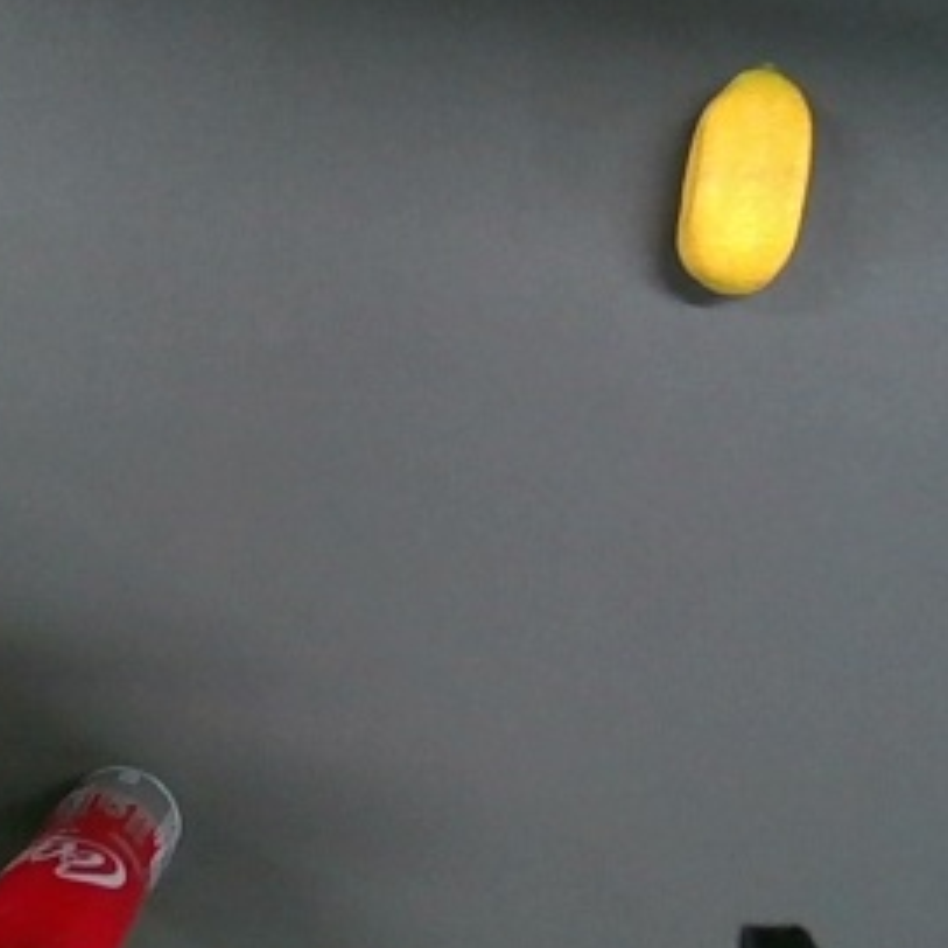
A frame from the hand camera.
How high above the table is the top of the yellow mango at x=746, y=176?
48 millimeters
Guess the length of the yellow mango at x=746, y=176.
89 millimeters
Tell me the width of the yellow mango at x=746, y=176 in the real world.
46 millimeters
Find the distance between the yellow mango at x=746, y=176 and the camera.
516 millimeters
